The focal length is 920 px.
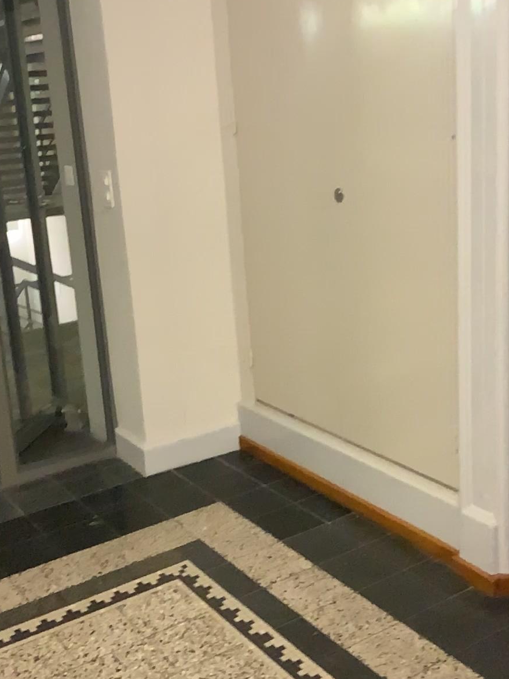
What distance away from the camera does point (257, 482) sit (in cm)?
364

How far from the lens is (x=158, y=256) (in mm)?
3626

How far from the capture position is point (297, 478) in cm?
363

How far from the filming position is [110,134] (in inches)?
135

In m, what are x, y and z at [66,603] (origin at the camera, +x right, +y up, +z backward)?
(-0.57, -0.80, -2.85)

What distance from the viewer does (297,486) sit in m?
3.58

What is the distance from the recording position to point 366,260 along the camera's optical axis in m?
3.03

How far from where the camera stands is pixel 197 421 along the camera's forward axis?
387 cm

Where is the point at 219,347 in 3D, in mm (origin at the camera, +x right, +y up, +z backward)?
(-146, -33, -3843)

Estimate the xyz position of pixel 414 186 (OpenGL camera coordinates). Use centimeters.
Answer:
(48, 46, -276)

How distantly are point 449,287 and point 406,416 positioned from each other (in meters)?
0.51

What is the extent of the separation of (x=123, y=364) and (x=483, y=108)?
6.30 feet

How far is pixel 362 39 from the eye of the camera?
2830 millimetres

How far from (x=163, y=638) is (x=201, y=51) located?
2.15 metres

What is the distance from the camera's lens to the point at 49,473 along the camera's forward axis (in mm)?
3823
